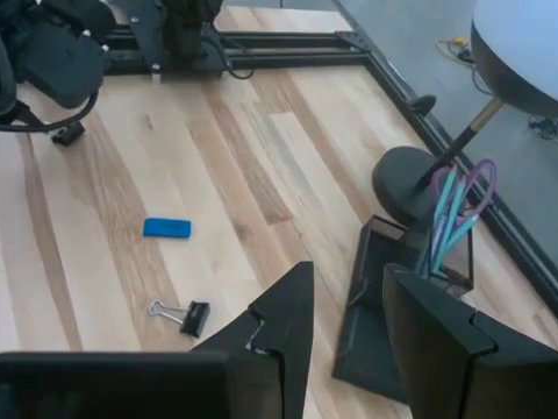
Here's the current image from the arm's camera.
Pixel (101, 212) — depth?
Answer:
431 mm
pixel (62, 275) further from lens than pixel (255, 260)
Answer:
no
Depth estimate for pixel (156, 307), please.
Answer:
389 mm
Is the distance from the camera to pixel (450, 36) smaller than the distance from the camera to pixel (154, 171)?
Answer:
no
